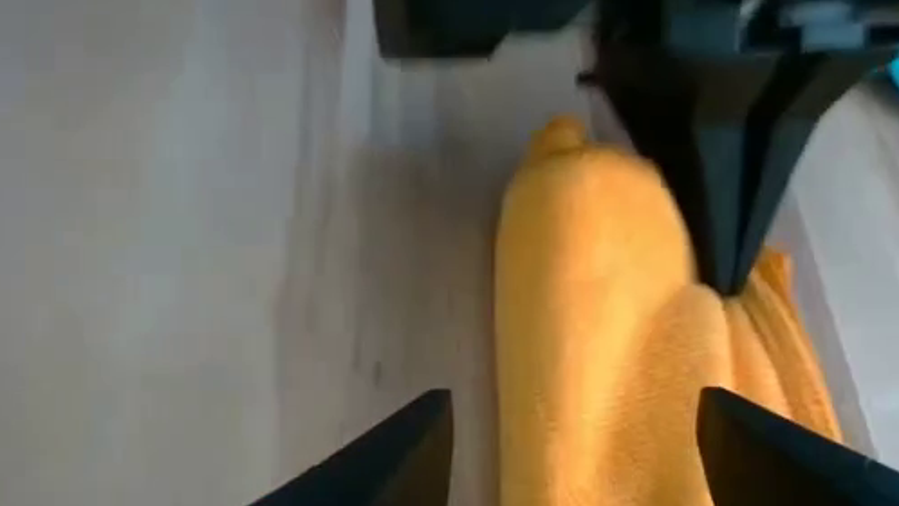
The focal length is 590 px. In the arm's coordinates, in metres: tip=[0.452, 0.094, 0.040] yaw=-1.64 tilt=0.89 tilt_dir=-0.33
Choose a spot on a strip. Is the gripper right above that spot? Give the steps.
Strip: pixel (569, 411)
Where the gripper would land: (540, 444)
Error right in the image ≈ 0.006 m
Error up in the image ≈ 0.007 m
Image right, in the arm's axes = (cos(yaw), sin(yaw)) = (cos(-1.64), sin(-1.64)) = (-0.069, -0.998)
Image up, in the arm's axes = (-sin(yaw), cos(yaw)) = (0.998, -0.069)
Move = error right * image right + error up * image up = 0.006 * (-0.069, -0.998) + 0.007 * (0.998, -0.069) = (0.007, -0.006) m
Goal = tip + move = (0.452, 0.094) + (0.007, -0.006) = (0.459, 0.088) m
Distance to move = sqrt(0.007^2 + (-0.006)^2) = 0.009 m
Lined up (within 0.02 m)? 0.009 < 0.02, so yes
